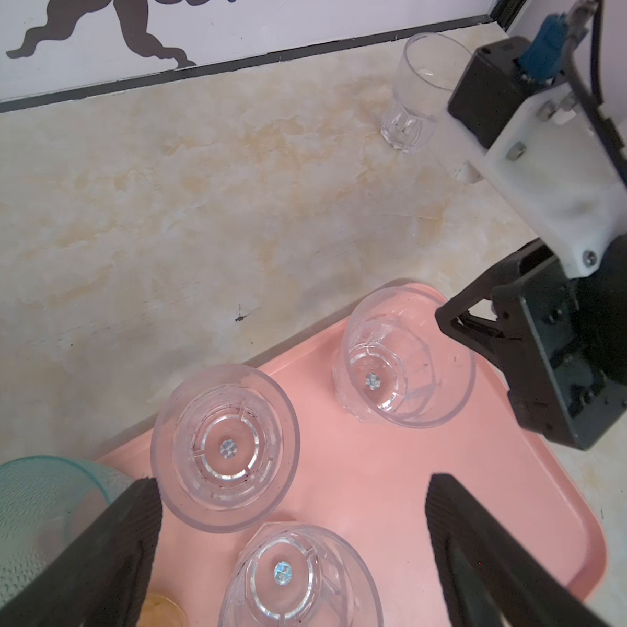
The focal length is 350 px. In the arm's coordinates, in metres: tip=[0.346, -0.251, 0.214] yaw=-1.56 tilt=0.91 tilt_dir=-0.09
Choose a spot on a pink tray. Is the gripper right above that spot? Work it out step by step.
Pink tray: at (367, 466)
Where the gripper would land: (253, 483)
Offset right in the picture ≈ 0.093 m
Offset up in the picture ≈ 0.010 m
Picture right, in the arm's axes = (cos(yaw), sin(yaw)) = (cos(-1.56), sin(-1.56)) = (0.011, -1.000)
Picture up, in the arm's axes = (-sin(yaw), cos(yaw)) = (1.000, 0.011)
Move = offset right * picture right + offset up * picture up = 0.093 * (0.011, -1.000) + 0.010 * (1.000, 0.011) = (0.011, -0.093) m
Target = tip + move = (0.346, -0.251) + (0.011, -0.093) = (0.357, -0.344) m
Distance to move = sqrt(0.011^2 + (-0.093)^2) = 0.094 m
Lined up (within 0.02 m)? 0.094 >= 0.02, so no
